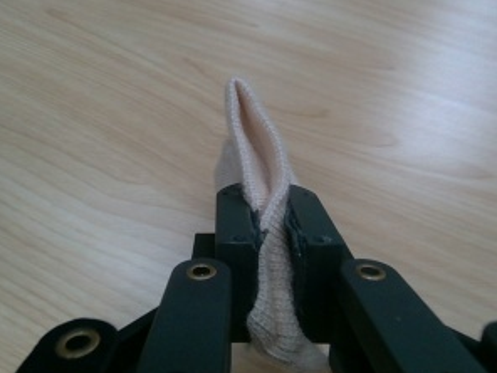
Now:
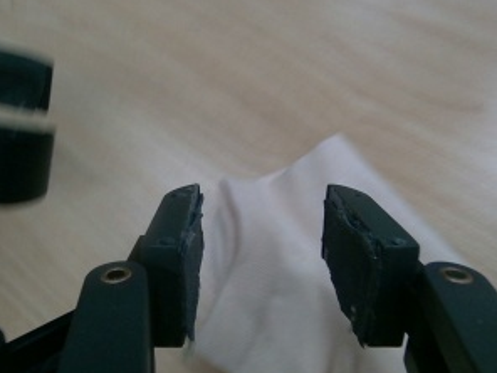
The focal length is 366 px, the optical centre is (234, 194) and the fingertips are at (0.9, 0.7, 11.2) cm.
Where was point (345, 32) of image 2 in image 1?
[202, 55]
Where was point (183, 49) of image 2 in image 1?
[45, 87]
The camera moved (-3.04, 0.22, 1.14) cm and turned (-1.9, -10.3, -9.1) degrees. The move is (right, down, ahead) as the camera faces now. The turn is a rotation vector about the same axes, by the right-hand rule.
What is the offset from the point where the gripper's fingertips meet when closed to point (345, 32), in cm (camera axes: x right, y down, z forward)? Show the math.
Match in image 1: (202, 55)
Lens distortion: small
With the camera's turn undone = (202, 55) rotated by (1.9, 10.3, 9.1) degrees = (292, 42)
Disparity in x = 292 − 345 = -53 px
Pixels from centre = 292 − 234 = 58 px
Depth = (focal length × move right − pixels from centre × move ahead) ÷ disparity = (366 × (-3.04) − 58 × 1.14) ÷ (-53) = (-1112.64 − 66.12) ÷ (-53) = -1178.76 ÷ (-53) = 22.2 cm
Right of the camera = (x − centre x) × depth ÷ focal length = (345 − 234) × 22.2 ÷ 366 = 6.7 cm
Down from the camera = (y − centre y) × depth ÷ focal length = (32 − 194) × 22.2 ÷ 366 = -9.8 cm
Offset = (right, down, depth) − fingertips = (6.7, -9.8, 22.2) − (0.9, 0.7, 11.2) = (5.8, -10.5, 11.0) cm
If I closed now, would that point be between the fingertips? no
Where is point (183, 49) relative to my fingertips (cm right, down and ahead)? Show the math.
Match in image 1: (45, 87)
Lens distortion: small
With the camera's turn undone = (45, 87) rotated by (1.9, 10.3, 9.1) degrees = (139, 59)
Disparity in x = 139 − 183 = -44 px
Pixels from centre = 139 − 234 = -95 px
Depth = (focal length × move right − pixels from centre × move ahead) ÷ disparity = (366 × (-3.04) − (-95) × 1.14) ÷ (-44) = (-1112.64 − (-108.3)) ÷ (-44) = -1004.34 ÷ (-44) = 22.8 cm
Right of the camera = (x − centre x) × depth ÷ focal length = (183 − 234) × 22.8 ÷ 366 = -3.2 cm
Down from the camera = (y − centre y) × depth ÷ focal length = (49 − 194) × 22.8 ÷ 366 = -9.0 cm
Offset = (right, down, depth) − fingertips = (-3.2, -9.0, 22.8) − (0.9, 0.7, 11.2) = (-4.1, -9.7, 11.6) cm
If I closed now, would that point be between the fingertips? no
